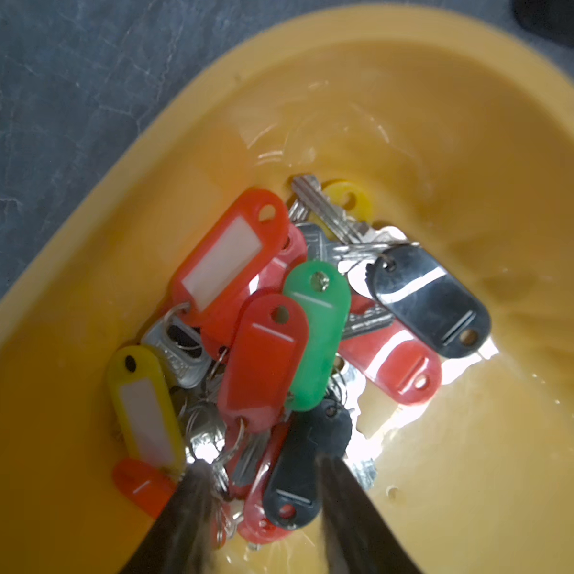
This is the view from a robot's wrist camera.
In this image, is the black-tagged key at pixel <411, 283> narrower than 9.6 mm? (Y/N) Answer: N
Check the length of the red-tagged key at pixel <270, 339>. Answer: about 43 mm
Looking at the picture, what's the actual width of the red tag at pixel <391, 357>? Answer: about 21 mm
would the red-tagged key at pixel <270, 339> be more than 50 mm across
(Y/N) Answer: N
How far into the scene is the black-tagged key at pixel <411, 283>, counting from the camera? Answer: about 112 mm
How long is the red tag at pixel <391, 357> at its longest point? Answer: about 32 mm
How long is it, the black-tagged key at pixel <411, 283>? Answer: about 46 mm
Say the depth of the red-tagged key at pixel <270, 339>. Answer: about 104 mm
